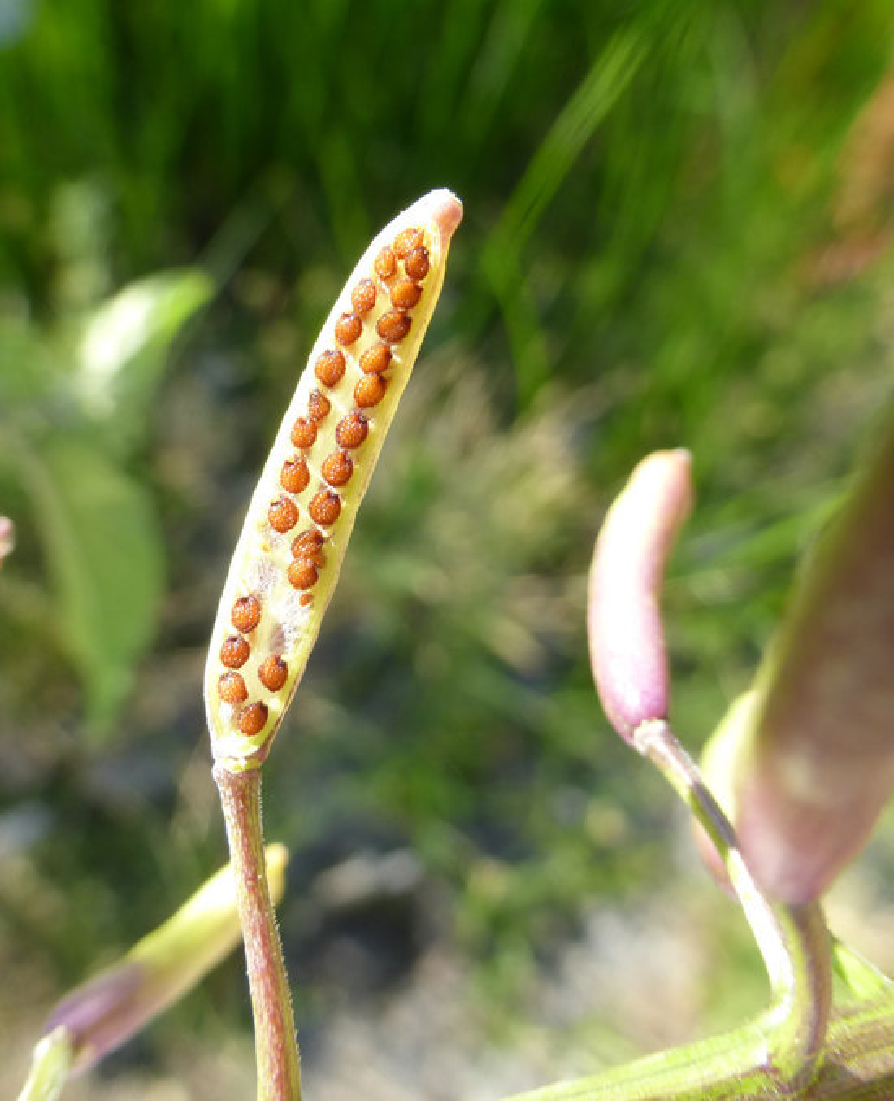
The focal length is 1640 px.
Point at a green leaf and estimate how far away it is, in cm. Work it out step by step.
Location: (98, 568)
Endpoints: (75, 438), (108, 731)
Span in the image = √((108 - 75)² + (731 - 438)²) = 295 px
Physical span ≈ 1.6 cm
Distance = focal length · physical span / span in the image = 1640 · 1.6 / 295 = 8.9 cm
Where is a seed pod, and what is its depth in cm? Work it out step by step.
Location: (312, 498)
Endpoints: (220, 761), (439, 191)
Span in the image = √((439 - 220)² + (761 - 191)²) = 611 px
Physical span ≈ 1.4 cm
Distance = focal length · physical span / span in the image = 1640 · 1.4 / 611 = 3.8 cm
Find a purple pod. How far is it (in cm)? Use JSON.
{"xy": [636, 589], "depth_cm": 4.6}
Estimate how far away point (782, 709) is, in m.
0.04
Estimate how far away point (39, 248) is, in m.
0.11
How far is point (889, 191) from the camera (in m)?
0.12
